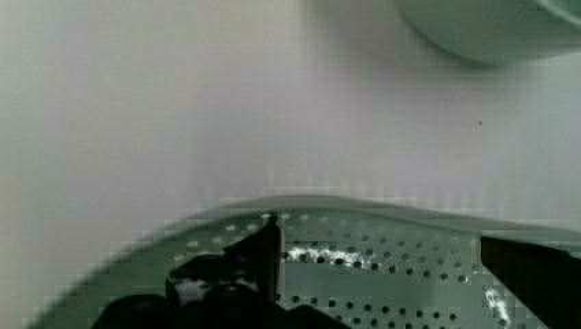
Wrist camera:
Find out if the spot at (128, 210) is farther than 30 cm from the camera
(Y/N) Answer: N
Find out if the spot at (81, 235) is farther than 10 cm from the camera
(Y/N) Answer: Y
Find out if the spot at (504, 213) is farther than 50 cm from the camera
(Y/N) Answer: N
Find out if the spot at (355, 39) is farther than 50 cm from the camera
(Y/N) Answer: N
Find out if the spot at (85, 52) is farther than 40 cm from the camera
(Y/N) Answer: N
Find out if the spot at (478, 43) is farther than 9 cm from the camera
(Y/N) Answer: Y
